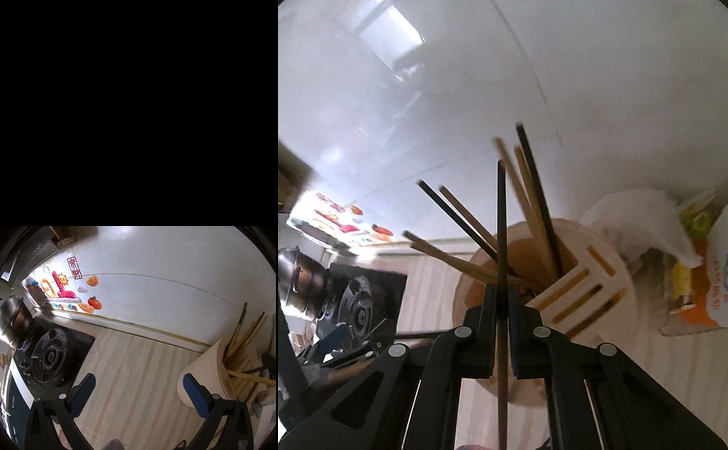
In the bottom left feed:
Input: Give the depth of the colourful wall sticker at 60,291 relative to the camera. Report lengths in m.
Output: 0.292 meters
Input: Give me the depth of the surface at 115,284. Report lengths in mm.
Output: 224 millimeters
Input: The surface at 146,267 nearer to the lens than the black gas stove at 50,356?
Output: yep
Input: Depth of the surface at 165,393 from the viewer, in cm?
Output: 28.0 centimeters
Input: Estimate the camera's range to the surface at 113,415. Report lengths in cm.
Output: 25.2 centimeters
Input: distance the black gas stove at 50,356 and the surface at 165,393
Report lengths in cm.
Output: 45.0 centimeters
